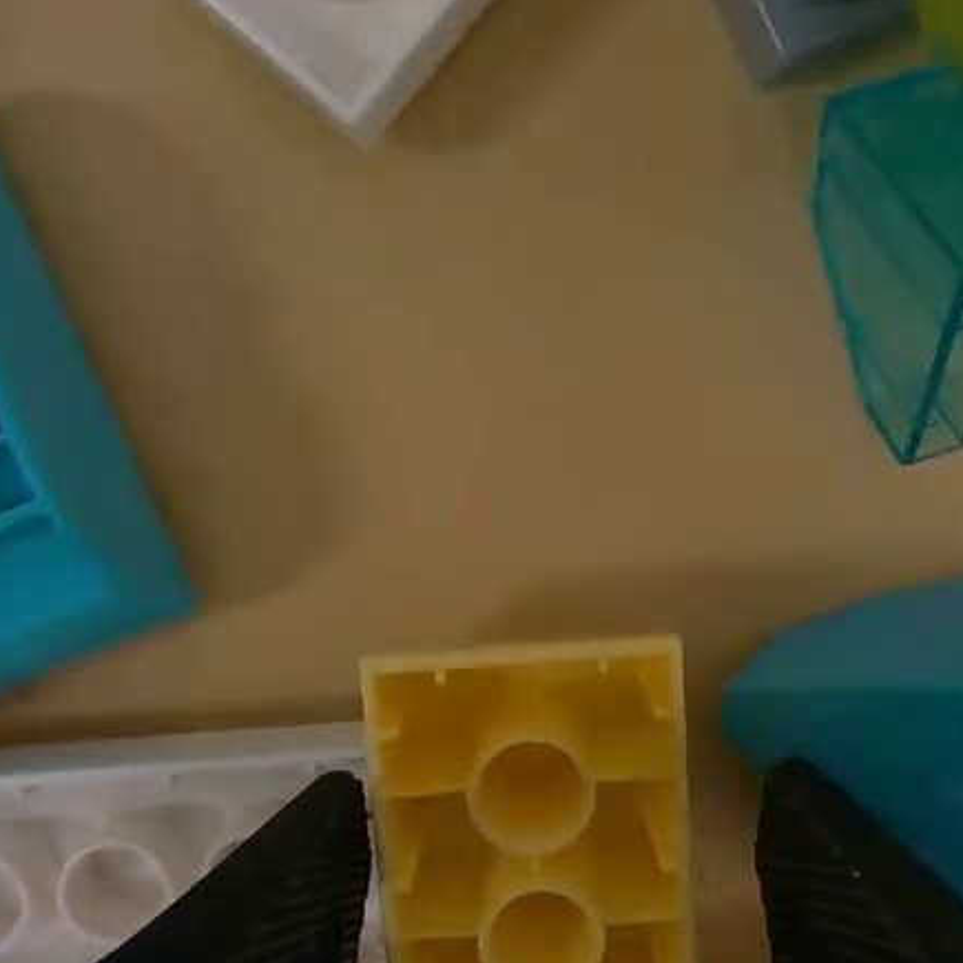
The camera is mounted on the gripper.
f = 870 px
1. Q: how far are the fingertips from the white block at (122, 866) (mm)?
54 mm
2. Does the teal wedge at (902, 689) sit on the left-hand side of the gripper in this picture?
Nope
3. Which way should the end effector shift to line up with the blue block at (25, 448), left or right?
Left
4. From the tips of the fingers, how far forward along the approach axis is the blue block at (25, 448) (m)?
0.006 m
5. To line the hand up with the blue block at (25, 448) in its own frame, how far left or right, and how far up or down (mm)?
52 mm to the left / 41 mm up
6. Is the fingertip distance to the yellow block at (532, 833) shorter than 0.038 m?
Yep
